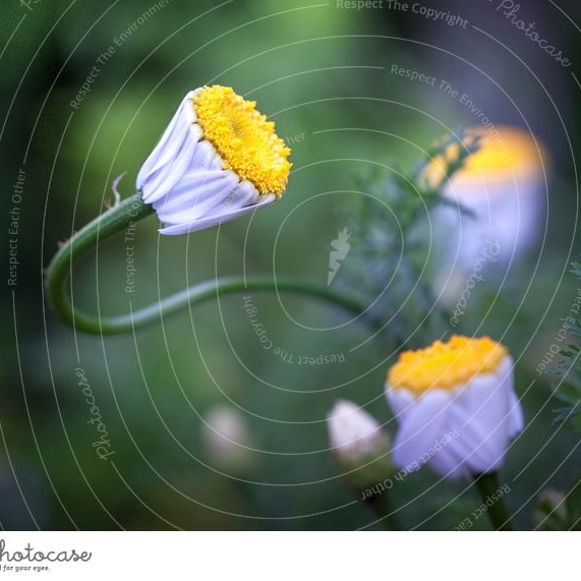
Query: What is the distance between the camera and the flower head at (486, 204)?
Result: 18.2 cm.
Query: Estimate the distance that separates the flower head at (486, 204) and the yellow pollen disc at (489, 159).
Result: 0.8 cm.
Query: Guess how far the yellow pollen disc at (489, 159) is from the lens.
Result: 18.7 cm.
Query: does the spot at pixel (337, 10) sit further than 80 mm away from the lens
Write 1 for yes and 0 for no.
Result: 1
